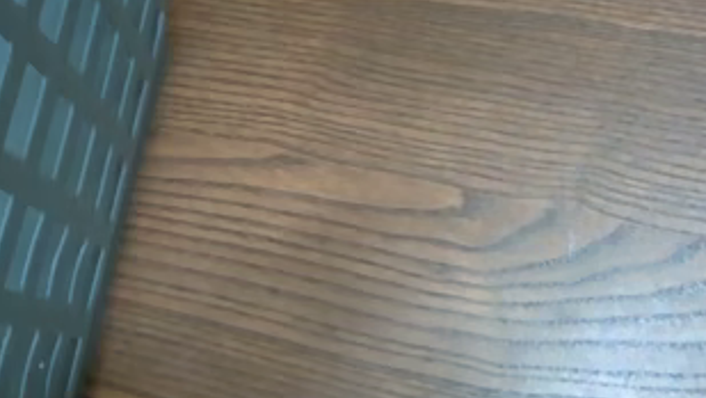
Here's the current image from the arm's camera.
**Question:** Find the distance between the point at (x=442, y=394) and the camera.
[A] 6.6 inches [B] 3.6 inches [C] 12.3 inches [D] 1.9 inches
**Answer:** [C]

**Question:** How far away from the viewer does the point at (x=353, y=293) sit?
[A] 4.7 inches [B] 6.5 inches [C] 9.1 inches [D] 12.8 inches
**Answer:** [D]

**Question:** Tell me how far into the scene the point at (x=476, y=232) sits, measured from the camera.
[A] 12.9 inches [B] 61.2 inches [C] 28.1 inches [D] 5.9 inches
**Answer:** [A]

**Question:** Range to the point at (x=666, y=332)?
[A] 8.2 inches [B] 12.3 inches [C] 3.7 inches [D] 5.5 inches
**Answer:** [B]

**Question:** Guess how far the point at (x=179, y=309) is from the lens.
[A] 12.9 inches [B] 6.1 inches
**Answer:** [A]

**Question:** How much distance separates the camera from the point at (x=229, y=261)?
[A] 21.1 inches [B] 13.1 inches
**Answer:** [B]

